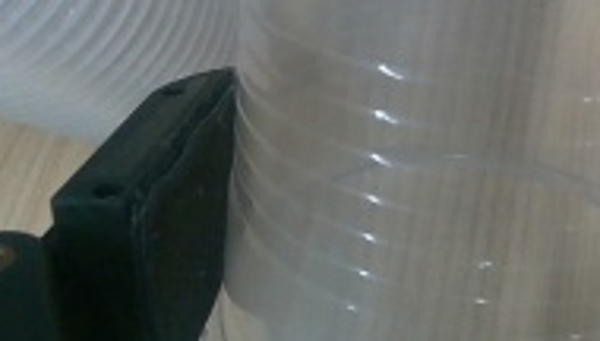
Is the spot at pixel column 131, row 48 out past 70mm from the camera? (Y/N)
Y
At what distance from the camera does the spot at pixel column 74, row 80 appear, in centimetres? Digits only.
15.7
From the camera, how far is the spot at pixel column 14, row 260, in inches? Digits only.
2.9
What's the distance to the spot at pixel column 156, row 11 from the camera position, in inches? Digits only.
6.3
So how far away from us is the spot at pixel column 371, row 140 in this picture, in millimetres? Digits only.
84
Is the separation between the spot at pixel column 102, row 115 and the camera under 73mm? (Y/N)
N
